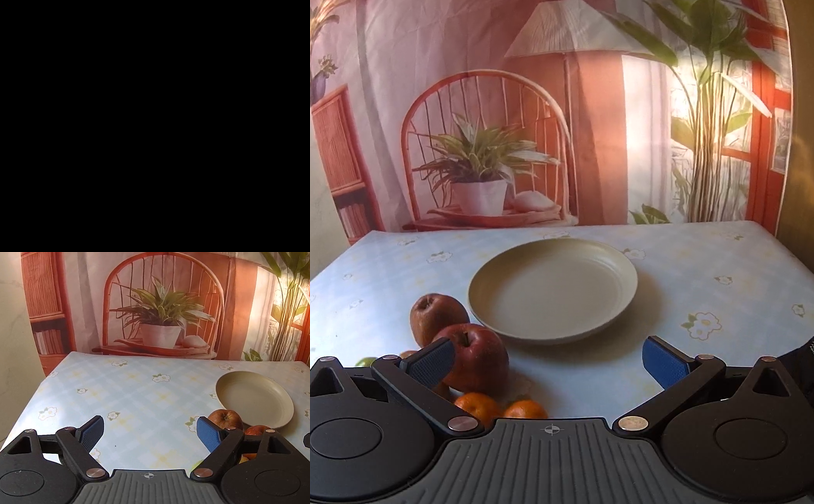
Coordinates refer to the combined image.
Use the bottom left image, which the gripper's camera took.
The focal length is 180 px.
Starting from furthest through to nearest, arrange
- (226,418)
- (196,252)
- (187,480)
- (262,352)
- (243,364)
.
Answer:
(262,352) > (243,364) > (196,252) > (226,418) > (187,480)

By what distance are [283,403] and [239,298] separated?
1.229ft

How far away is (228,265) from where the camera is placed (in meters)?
0.47

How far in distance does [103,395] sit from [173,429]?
0.17 metres

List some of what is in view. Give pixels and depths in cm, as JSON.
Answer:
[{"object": "table", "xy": [128, 396], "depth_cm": 40.0}]

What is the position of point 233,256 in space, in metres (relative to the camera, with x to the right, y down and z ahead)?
(0.252, -0.382, 0.445)

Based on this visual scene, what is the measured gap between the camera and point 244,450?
0.290 ft

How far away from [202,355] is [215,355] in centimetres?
5.4

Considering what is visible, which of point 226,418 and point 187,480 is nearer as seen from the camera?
point 187,480

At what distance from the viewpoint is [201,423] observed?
0.426 ft

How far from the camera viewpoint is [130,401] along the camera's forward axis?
1.267 ft

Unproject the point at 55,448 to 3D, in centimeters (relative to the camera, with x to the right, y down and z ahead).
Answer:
(-5.5, 3.9, 8.5)

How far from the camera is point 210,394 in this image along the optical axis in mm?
408

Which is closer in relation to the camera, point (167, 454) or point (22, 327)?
point (167, 454)

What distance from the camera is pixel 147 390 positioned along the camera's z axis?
419 millimetres

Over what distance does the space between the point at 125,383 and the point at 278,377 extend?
45.1cm

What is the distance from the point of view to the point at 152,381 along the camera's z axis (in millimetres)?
447

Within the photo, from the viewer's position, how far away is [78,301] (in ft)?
1.82
